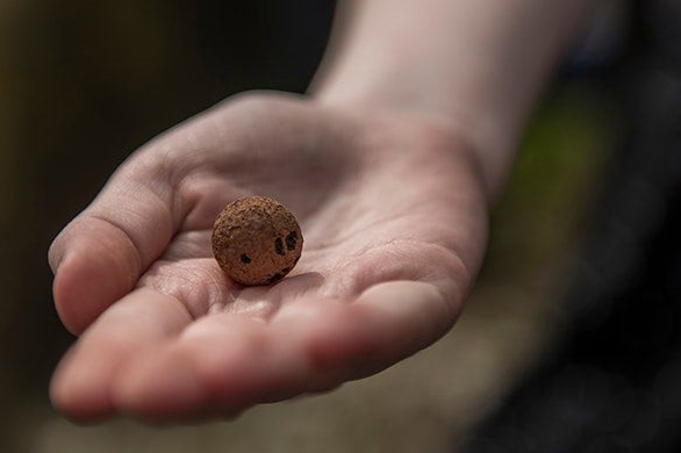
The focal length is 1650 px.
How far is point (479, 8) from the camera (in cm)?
48.4
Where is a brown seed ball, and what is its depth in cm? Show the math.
Pixel: (256, 241)
Opposite edges: (215, 220), (296, 260)
Apparent size = √((296 − 215)² + (260 − 220)²) = 90 px
True size ≈ 2.0 cm
Distance from the camera = focal length × true size ÷ apparent size = 1650 × 2.0 ÷ 90 = 36.7 cm
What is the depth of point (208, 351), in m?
0.300
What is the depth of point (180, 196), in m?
0.368
